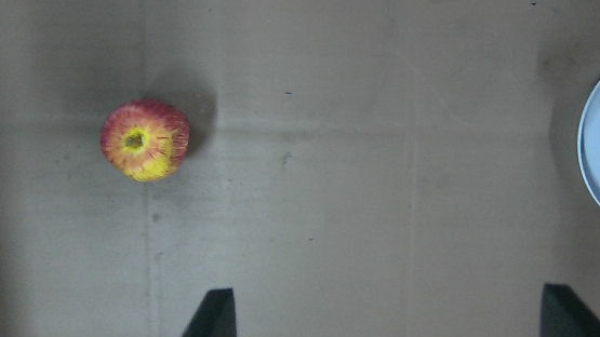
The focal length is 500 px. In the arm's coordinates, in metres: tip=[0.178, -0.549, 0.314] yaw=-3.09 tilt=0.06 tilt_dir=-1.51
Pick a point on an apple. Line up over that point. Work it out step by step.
Apple: at (145, 134)
Spot straight below the gripper: (362, 162)
Error right in the image: about -0.177 m
Error up in the image: about 0.036 m
Image right, in the arm's axes = (cos(yaw), sin(yaw)) = (cos(-3.09), sin(-3.09)) = (-0.999, -0.052)
Image up, in the arm's axes = (-sin(yaw), cos(yaw)) = (0.052, -0.999)
Move = error right * image right + error up * image up = -0.177 * (-0.999, -0.052) + 0.036 * (0.052, -0.999) = (0.179, -0.027) m
Goal = tip + move = (0.178, -0.549) + (0.179, -0.027) = (0.357, -0.576) m
Distance to move = sqrt(0.179^2 + (-0.027)^2) = 0.181 m
Lined up before the move (within 0.02 m)? 0.181 >= 0.02, so no
